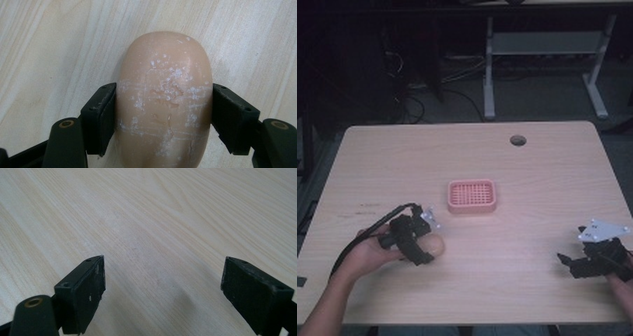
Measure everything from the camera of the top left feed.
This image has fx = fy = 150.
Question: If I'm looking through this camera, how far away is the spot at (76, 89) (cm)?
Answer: 10.9 cm

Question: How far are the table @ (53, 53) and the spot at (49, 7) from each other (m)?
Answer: 0.033 m

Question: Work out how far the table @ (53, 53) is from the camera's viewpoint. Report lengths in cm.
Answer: 10.9 cm

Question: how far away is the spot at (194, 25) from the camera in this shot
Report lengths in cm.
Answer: 10.8 cm

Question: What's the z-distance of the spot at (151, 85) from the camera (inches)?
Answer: 2.8 in

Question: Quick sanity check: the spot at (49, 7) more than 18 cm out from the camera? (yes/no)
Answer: No

